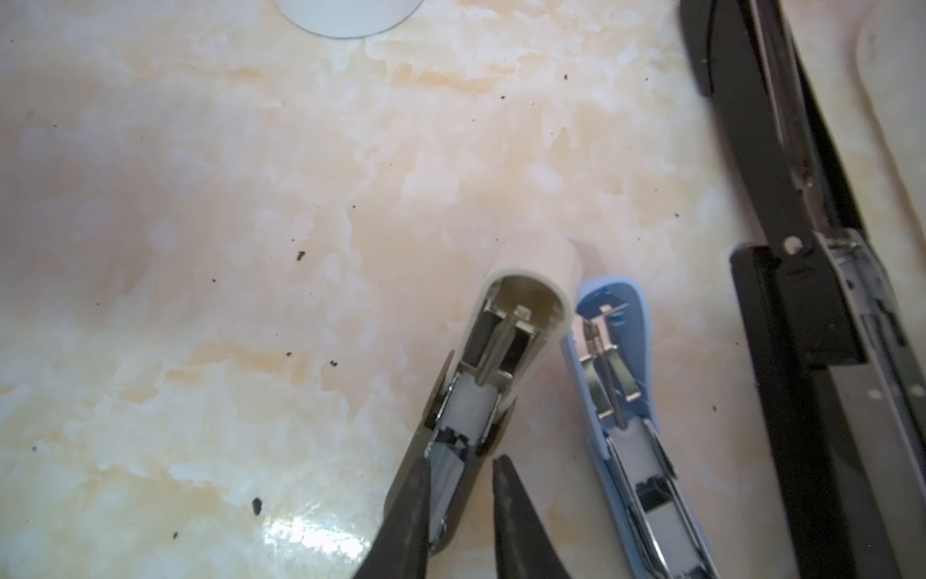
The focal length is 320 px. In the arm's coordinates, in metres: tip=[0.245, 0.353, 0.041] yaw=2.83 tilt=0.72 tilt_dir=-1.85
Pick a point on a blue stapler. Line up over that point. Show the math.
Blue stapler: pixel (619, 401)
Spot straight below the gripper: (457, 463)
Offset right in the picture ≈ 0.055 m
Offset up in the picture ≈ 0.018 m
Picture right, in the arm's axes = (cos(yaw), sin(yaw)) = (cos(2.83), sin(2.83)) = (-0.952, 0.307)
Picture up, in the arm's axes = (-sin(yaw), cos(yaw)) = (-0.307, -0.952)
Move = offset right × picture right + offset up × picture up = 0.055 × (-0.952, 0.307) + 0.018 × (-0.307, -0.952) = (-0.058, 0.000) m
New position = tip + move = (0.245, 0.353) + (-0.058, 0.000) = (0.187, 0.353) m
Distance to move = √((-0.058)² + 0.000²) = 0.058 m
Lined up to begin with (within 0.02 m)? 0.058 ≥ 0.02, so no
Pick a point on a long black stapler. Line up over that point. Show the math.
Long black stapler: pixel (796, 261)
Spot straight below the gripper: (457, 463)
Offset right in the picture ≈ 0.126 m
Offset up in the picture ≈ 0.065 m
Picture right, in the arm's axes = (cos(yaw), sin(yaw)) = (cos(2.83), sin(2.83)) = (-0.952, 0.307)
Picture up, in the arm's axes = (-sin(yaw), cos(yaw)) = (-0.307, -0.952)
Move = offset right × picture right + offset up × picture up = 0.126 × (-0.952, 0.307) + 0.065 × (-0.307, -0.952) = (-0.140, -0.023) m
New position = tip + move = (0.245, 0.353) + (-0.140, -0.023) = (0.105, 0.330) m
Distance to move = √((-0.140)² + (-0.023)²) = 0.142 m
Lined up to begin with (within 0.02 m)? 0.142 ≥ 0.02, so no
